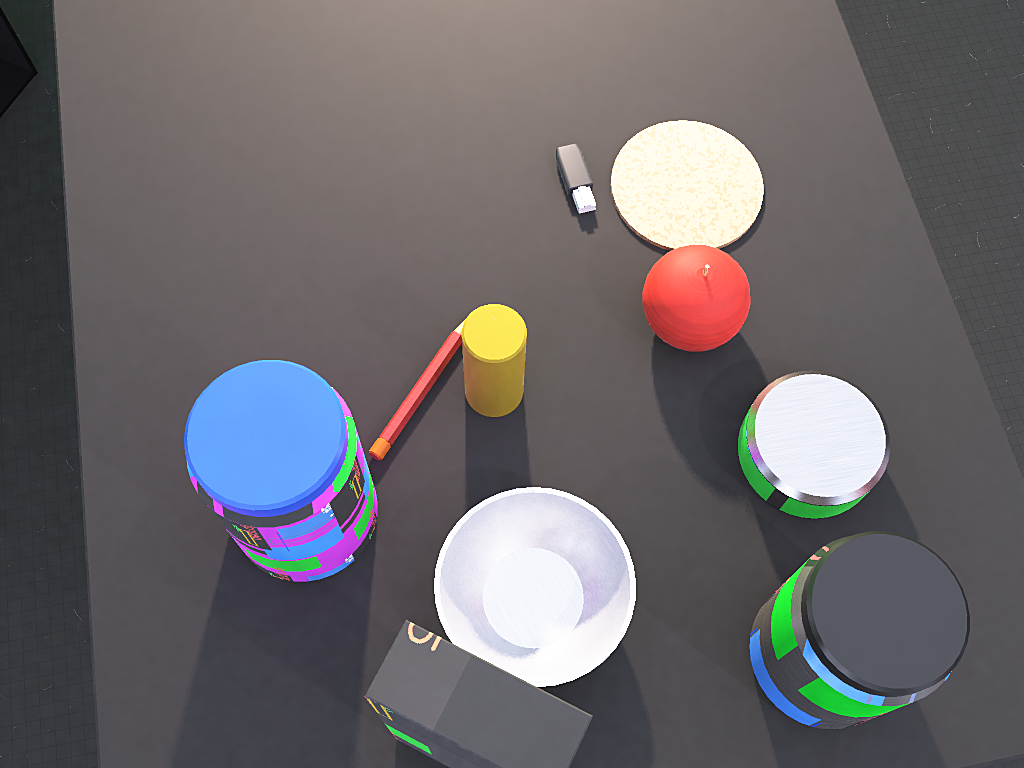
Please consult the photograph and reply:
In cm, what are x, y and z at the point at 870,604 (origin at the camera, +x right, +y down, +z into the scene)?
(17.1, 10.5, 54.6)

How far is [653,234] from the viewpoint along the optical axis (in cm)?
76.1

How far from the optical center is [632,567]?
638 millimetres

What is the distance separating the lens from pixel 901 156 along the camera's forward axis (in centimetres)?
154.9

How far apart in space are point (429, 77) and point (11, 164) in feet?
3.073

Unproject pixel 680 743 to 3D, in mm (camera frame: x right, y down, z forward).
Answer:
(94, 200, 638)

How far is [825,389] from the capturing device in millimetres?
685

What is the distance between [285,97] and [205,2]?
0.346ft

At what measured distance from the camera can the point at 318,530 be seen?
587mm

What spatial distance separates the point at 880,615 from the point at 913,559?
33 mm

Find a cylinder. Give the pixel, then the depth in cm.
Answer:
(494, 359), 63.5 cm

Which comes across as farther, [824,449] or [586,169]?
[586,169]

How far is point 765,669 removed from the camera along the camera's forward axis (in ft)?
2.049

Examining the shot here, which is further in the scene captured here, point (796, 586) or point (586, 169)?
point (586, 169)

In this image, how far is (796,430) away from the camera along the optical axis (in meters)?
0.675

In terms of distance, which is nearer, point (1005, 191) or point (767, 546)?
point (767, 546)

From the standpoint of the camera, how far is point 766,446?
671mm

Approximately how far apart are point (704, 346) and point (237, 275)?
305mm

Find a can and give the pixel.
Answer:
(813, 444)
